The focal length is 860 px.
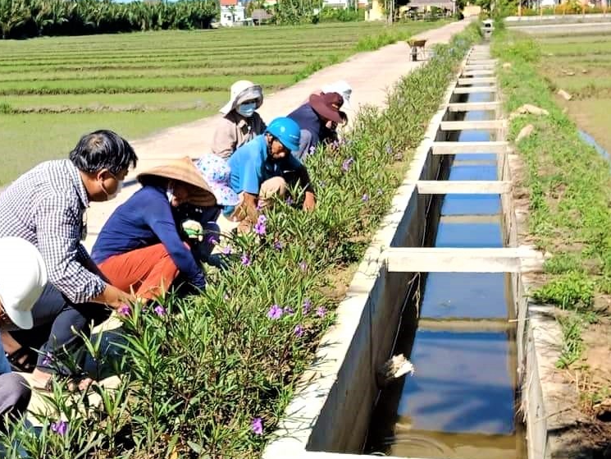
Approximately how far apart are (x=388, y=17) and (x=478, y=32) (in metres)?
28.7

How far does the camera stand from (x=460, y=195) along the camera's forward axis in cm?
1078

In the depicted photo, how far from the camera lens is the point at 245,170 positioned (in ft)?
17.2

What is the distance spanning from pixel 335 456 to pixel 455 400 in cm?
213

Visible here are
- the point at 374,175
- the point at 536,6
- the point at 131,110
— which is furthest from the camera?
the point at 536,6

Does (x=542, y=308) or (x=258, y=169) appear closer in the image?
(x=542, y=308)

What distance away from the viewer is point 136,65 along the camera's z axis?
26054 mm

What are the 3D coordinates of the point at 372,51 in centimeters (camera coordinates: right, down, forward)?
(236, -627, 3049)

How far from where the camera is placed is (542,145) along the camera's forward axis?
28.4 ft

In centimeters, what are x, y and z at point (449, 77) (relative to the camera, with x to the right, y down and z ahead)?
(288, -304, 1741)

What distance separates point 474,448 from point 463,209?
5.62 m

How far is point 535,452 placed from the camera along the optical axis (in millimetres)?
3672

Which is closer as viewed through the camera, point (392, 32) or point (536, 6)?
point (392, 32)

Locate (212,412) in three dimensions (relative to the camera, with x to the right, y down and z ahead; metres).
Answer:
(-0.31, 0.62, 2.91)

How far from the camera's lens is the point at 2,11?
49508mm

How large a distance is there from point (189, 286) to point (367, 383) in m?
1.06

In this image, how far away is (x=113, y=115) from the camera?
16399 millimetres

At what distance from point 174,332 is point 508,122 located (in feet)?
28.1

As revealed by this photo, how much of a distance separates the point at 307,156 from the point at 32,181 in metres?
3.37

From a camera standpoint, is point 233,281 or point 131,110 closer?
point 233,281

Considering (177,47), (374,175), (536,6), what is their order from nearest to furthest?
(374,175) < (177,47) < (536,6)

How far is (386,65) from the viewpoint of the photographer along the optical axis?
23471 millimetres

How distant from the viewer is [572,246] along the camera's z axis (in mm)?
5434
